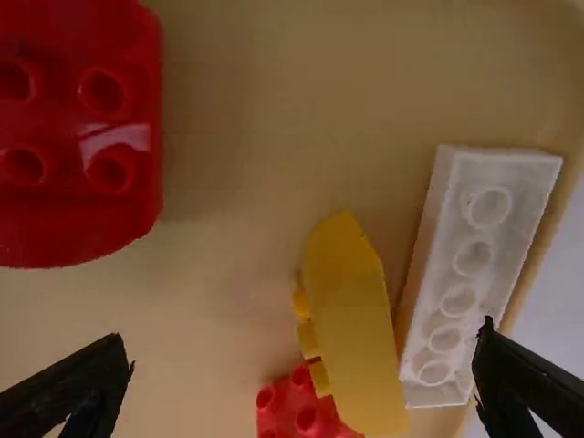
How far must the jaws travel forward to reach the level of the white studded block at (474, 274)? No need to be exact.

About 2 cm.

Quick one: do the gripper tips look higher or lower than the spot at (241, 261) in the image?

The gripper tips are lower in the image.

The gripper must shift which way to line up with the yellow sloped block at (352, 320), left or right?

The yellow sloped block at (352, 320)? right.

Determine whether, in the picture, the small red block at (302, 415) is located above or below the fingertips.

The small red block at (302, 415) appears below the fingertips in the picture.

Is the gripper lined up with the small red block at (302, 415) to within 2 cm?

No

